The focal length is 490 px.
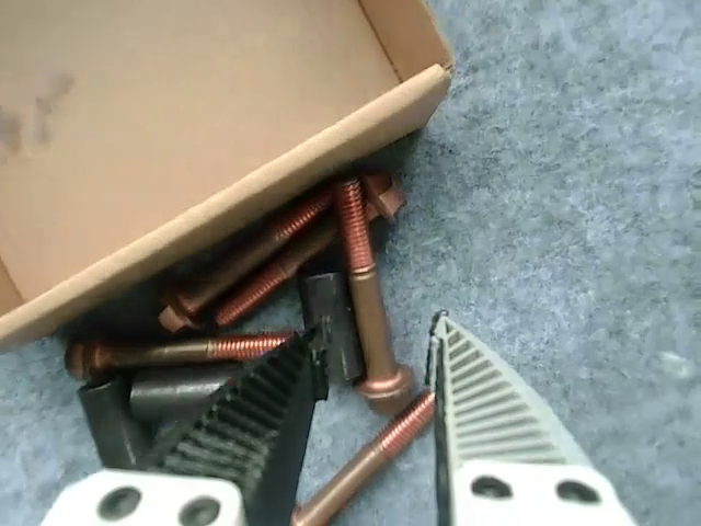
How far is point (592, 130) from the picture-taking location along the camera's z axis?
6.36 inches

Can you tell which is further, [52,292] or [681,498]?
[681,498]

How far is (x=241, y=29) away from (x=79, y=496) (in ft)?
0.467

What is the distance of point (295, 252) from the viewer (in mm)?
163

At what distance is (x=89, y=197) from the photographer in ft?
0.550

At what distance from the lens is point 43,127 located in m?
0.166

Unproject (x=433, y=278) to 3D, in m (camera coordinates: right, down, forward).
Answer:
(0.028, 0.006, 0.167)

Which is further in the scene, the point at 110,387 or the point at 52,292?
the point at 110,387

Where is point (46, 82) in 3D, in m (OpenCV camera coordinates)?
(-0.101, -0.060, 0.165)

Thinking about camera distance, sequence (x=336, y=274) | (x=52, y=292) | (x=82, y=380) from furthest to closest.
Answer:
(x=82, y=380), (x=336, y=274), (x=52, y=292)

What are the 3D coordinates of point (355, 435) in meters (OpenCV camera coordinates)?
(0.002, 0.060, 0.173)

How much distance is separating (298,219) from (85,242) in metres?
0.074

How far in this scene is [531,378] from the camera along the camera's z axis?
0.554 ft

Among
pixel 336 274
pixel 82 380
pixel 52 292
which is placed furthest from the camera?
pixel 82 380

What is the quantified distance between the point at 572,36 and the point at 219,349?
15.3cm

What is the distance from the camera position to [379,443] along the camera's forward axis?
0.166 m

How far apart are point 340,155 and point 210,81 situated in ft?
0.212

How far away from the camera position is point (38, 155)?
0.548ft

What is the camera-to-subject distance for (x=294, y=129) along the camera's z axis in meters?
0.164

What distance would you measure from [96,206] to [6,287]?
0.133ft

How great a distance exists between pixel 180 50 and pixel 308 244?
7.6 cm

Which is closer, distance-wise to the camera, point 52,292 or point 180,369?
point 52,292

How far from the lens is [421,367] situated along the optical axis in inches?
6.70
